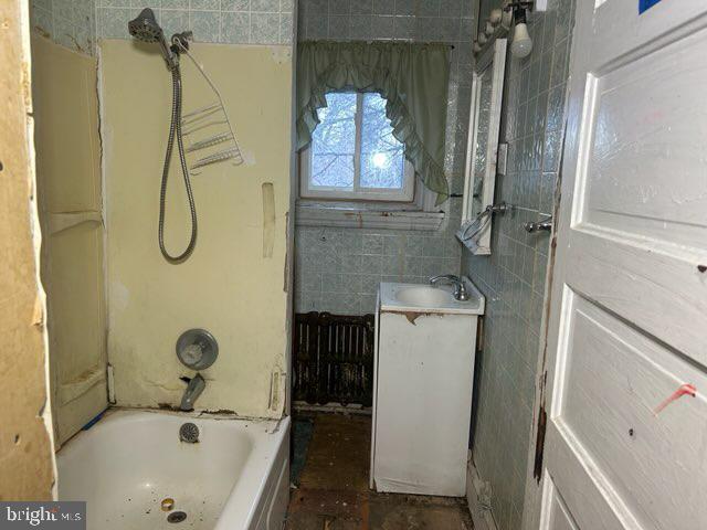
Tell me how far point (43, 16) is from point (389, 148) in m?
1.75

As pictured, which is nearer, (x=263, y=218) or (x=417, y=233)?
(x=263, y=218)

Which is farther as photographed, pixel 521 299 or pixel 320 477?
pixel 320 477

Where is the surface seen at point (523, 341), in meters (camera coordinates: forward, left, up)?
(1.50, -0.55, -0.25)

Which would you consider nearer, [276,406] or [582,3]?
[582,3]

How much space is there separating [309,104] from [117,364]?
62.8 inches

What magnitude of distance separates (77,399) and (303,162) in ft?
5.54

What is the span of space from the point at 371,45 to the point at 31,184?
2336 millimetres

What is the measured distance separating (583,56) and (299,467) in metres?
2.12

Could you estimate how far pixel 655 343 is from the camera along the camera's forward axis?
64 centimetres

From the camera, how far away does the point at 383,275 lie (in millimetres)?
2744

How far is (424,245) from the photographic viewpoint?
106 inches

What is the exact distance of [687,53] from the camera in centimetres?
59

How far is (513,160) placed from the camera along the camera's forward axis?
5.53 ft

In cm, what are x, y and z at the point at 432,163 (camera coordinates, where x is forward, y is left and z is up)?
(255, -43, 55)

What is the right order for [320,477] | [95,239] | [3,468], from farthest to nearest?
[320,477]
[95,239]
[3,468]

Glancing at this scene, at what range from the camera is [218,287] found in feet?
5.87

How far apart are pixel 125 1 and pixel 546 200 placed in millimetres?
1582

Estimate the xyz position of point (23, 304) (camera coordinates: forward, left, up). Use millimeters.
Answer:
(461, 326, -39)

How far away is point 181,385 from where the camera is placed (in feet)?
6.11

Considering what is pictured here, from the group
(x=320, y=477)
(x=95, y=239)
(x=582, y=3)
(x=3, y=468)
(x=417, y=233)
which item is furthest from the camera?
(x=417, y=233)

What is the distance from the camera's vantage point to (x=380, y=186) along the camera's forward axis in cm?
278

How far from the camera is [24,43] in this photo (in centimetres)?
45
